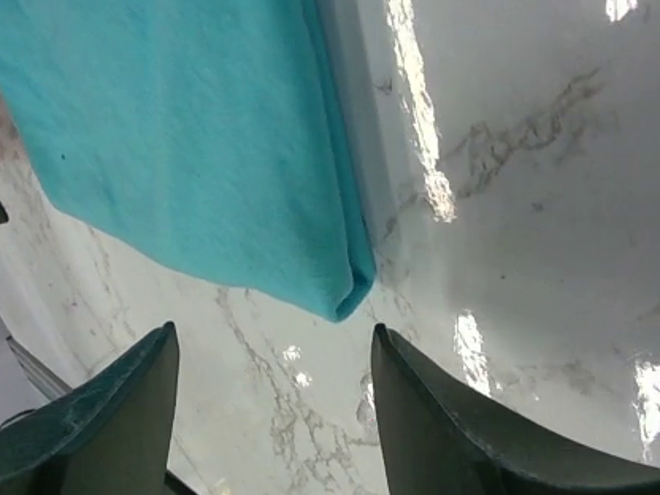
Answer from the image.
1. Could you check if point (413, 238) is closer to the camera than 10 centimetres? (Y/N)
N
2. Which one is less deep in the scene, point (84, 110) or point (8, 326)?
For point (84, 110) versus point (8, 326), closer to the camera is point (84, 110).
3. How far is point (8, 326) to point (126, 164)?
The real-world distance between point (8, 326) and point (126, 164) is approximately 65.8 centimetres.
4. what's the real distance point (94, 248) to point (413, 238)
Measured point to point, point (94, 248) and point (413, 238) are 24.4 centimetres apart.
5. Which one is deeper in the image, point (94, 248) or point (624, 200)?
In this photo, of point (624, 200) and point (94, 248), the more distant one is point (94, 248).
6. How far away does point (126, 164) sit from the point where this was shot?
Seen from the camera, point (126, 164) lies at a depth of 21.7 centimetres.
